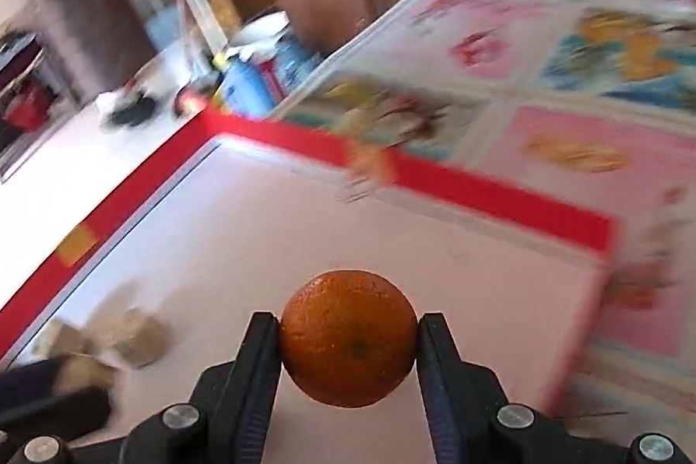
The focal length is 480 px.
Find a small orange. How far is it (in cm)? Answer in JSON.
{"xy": [346, 329], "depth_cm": 10.4}
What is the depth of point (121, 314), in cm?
22.5
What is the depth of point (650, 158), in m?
0.197
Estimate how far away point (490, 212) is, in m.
0.193
